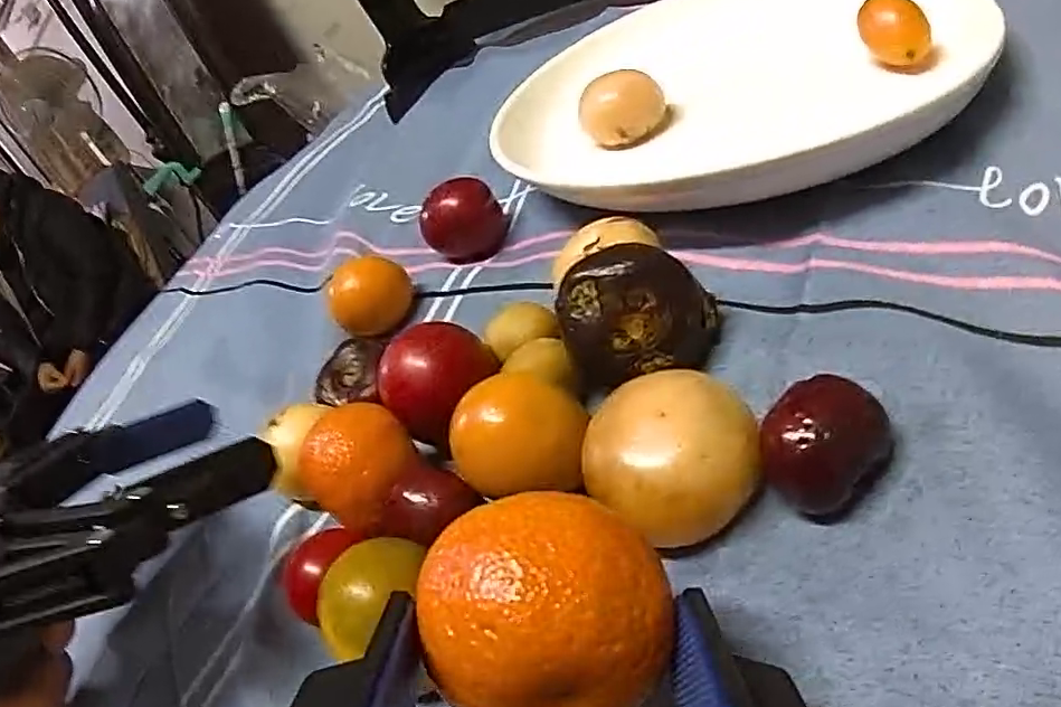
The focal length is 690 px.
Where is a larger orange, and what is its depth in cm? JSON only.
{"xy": [545, 600], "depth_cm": 10.5}
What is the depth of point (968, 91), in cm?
18.9
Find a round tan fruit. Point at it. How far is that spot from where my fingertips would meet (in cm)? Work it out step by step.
Where the fingertips would meet: at (557, 623), depth ≈ 12.9 cm
Round tan fruit: at (669, 458), depth ≈ 15.7 cm
Forward = object depth - fingertip depth = 15.7 - 12.9 = 2.8 cm
Right of the fingertips ≈ 2.6 cm
Down from the fingertips ≈ -3.1 cm
Total distance = √(forward² + right² + down²) = √(2.8² + 2.6² + (-3.1)²) = 4.9 cm
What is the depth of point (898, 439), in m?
0.157
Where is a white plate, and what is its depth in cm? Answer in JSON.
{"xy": [774, 90], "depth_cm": 29.0}
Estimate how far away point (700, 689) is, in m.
0.099
